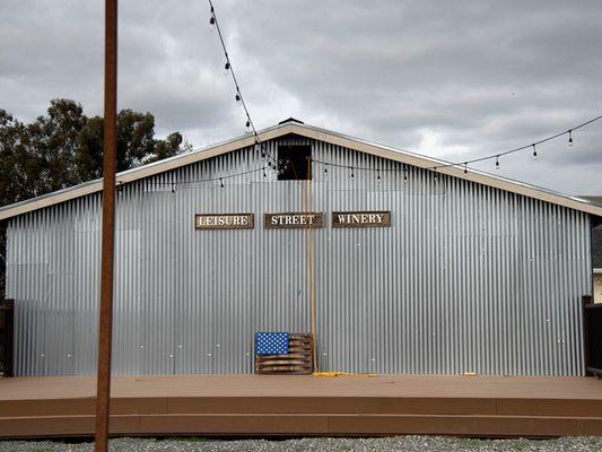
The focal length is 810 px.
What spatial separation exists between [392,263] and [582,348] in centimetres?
385

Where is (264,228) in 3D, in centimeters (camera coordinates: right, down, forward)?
(-71, 6, 1589)

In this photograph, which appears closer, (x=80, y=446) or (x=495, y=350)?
(x=80, y=446)

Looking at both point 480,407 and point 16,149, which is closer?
point 480,407

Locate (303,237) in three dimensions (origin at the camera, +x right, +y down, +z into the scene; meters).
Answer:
(0.04, 0.23, 15.81)

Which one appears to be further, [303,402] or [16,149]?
[16,149]

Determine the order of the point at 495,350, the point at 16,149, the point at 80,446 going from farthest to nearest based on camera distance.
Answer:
the point at 16,149
the point at 495,350
the point at 80,446

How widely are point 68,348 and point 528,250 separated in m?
9.08

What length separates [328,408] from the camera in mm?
10831

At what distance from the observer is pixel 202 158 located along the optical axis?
15907 mm

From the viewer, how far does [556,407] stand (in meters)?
10.7

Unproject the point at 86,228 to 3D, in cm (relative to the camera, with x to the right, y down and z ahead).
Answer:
(-427, 6, 1601)

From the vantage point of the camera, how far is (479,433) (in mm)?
10487

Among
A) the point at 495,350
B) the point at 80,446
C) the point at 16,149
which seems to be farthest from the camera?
the point at 16,149

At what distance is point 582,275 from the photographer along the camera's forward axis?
15252mm

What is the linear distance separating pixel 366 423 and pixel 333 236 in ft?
18.8

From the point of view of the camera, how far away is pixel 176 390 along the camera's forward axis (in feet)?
40.5

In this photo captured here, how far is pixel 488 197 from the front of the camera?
51.2 ft

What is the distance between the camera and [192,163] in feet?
52.4

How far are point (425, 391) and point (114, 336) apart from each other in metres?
6.62

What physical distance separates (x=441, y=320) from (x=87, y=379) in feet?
22.1

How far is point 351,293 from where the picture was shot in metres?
15.6

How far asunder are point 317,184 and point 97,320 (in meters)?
5.04
